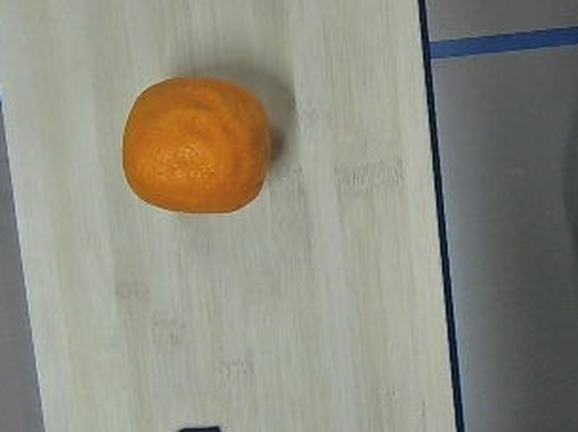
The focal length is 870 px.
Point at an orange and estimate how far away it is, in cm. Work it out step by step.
Position in the image: (197, 132)
Endpoints: (123, 145), (269, 145)
Size in pixels = 269 − 123 = 146 px
Actual size ≈ 7.2 cm
Depth = focal length × actual size ÷ size in pixels = 870 × 7.2 ÷ 146 = 42.9 cm
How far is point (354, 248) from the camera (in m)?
0.50
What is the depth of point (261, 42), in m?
0.49
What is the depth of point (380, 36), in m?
0.49
